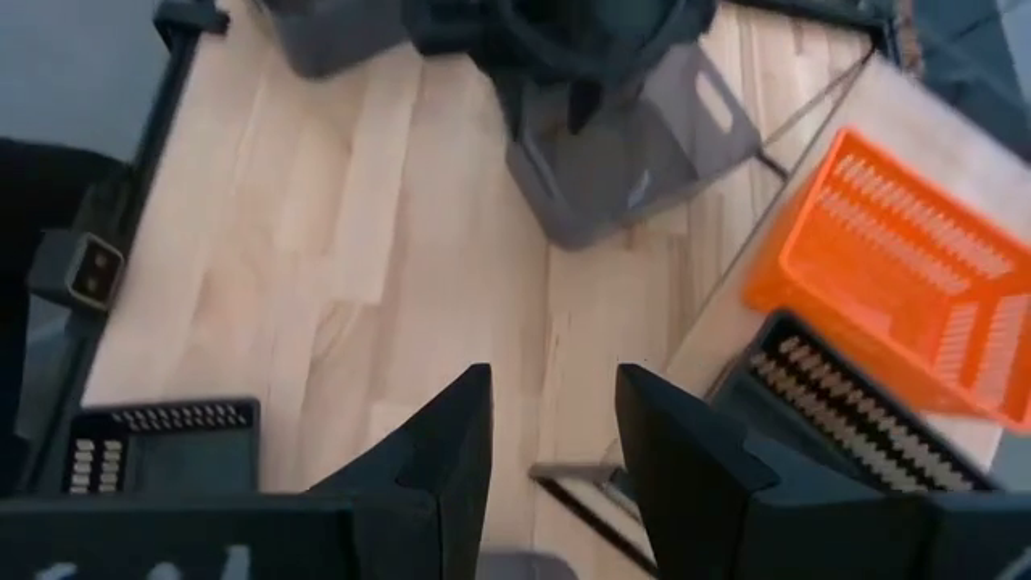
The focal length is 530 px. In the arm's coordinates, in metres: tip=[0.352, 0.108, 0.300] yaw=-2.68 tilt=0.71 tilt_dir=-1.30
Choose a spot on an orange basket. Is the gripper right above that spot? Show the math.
Orange basket: pixel (886, 263)
Going straight down, the gripper lands at: (460, 450)
Gap right in the picture ≈ 0.278 m
Gap up in the picture ≈ 0.121 m
Picture right, in the arm's axes = (cos(yaw), sin(yaw)) = (cos(-2.68), sin(-2.68)) = (-0.895, -0.445)
Picture up, in the arm's axes = (-sin(yaw), cos(yaw)) = (0.445, -0.895)
Move = gap right × picture right + gap up × picture up = 0.278 × (-0.895, -0.445) + 0.121 × (0.445, -0.895) = (-0.195, -0.232) m
Goal = tip + move = (0.352, 0.108) + (-0.195, -0.232) = (0.157, -0.124) m
Length of the move = √((-0.195)² + (-0.232)²) = 0.303 m
Lined up (within 0.02 m)? 0.303 ≥ 0.02, so no
